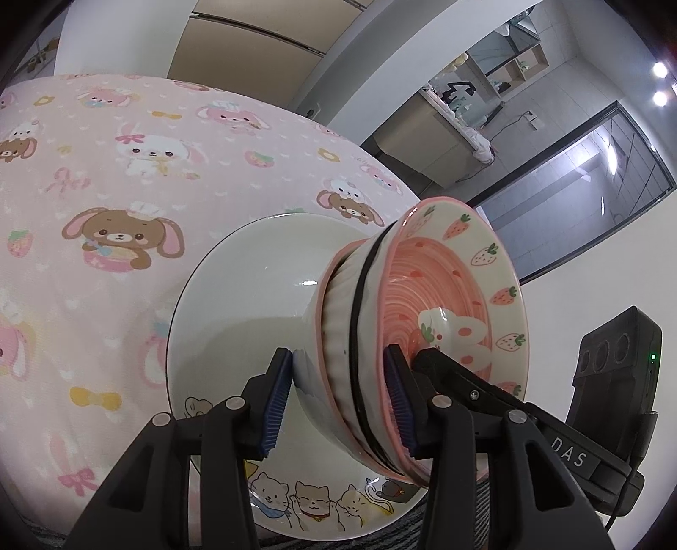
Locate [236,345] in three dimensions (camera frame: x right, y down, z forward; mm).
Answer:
(-53, 31, 126)

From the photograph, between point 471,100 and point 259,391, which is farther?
point 471,100

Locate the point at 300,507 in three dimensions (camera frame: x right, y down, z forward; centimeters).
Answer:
(-1.9, 11.2, 9.4)

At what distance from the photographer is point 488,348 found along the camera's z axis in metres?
0.13

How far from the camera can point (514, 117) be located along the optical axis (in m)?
1.31

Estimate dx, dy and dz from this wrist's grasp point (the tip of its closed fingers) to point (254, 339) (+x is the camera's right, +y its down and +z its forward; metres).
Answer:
(-0.046, -0.005, 0.006)

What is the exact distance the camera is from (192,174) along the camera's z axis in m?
0.18

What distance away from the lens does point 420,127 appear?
44.70 inches

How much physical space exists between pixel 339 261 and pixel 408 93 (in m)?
1.26

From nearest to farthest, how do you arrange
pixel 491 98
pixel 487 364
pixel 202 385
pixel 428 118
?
pixel 202 385 < pixel 487 364 < pixel 428 118 < pixel 491 98

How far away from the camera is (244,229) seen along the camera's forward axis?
0.13 meters

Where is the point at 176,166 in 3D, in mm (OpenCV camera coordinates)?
(-138, -101, 173)

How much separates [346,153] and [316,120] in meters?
1.04

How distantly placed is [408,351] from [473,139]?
67.17 inches

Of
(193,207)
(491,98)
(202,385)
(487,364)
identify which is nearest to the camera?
(202,385)

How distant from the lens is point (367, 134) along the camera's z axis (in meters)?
1.17

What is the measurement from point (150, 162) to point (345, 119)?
114.2 centimetres

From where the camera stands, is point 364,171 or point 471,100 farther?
point 471,100

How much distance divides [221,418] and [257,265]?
0.09m

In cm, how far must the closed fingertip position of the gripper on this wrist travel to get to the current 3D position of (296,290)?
5.3

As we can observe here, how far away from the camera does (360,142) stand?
121.8 centimetres

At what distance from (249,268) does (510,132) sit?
2.13 meters

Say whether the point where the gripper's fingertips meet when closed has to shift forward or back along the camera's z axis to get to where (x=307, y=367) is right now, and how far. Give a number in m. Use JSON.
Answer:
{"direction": "back", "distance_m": 0.034}

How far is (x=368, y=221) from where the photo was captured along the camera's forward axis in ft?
0.99

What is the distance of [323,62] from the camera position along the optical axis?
105.8 cm

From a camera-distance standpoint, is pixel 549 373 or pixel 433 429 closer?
pixel 433 429

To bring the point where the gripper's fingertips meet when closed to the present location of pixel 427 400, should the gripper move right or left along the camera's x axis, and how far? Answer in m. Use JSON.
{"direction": "right", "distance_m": 0.030}
